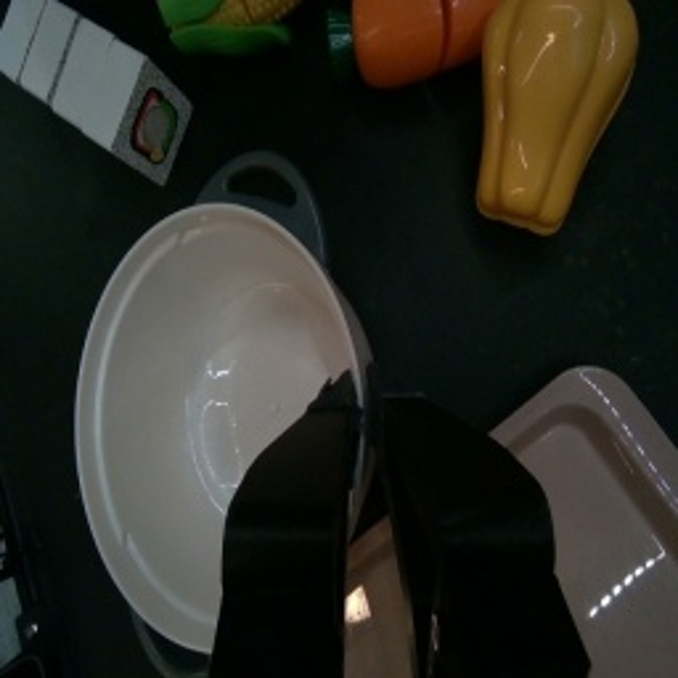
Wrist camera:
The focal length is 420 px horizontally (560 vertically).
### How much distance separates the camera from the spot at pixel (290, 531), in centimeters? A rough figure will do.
The camera is 7 centimeters from the spot at pixel (290, 531).

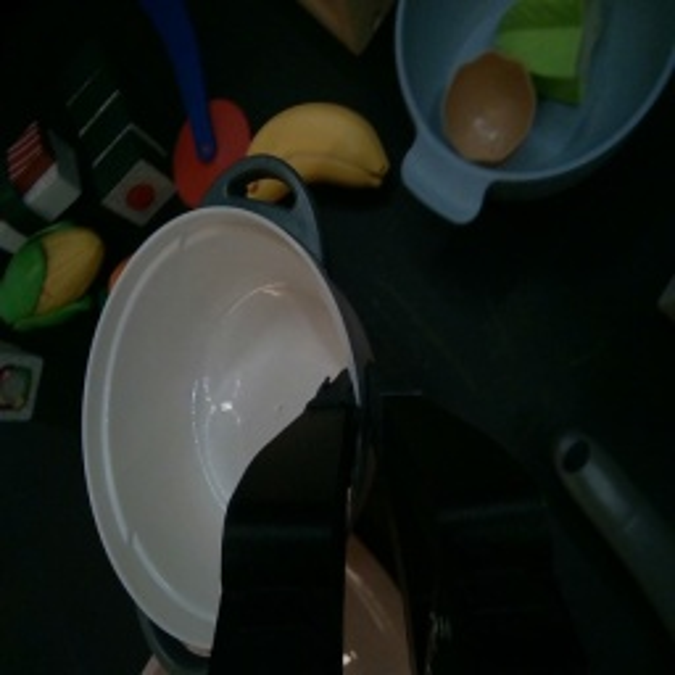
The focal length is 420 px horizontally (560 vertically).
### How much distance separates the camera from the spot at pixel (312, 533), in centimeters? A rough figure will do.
The camera is 7 centimeters from the spot at pixel (312, 533).

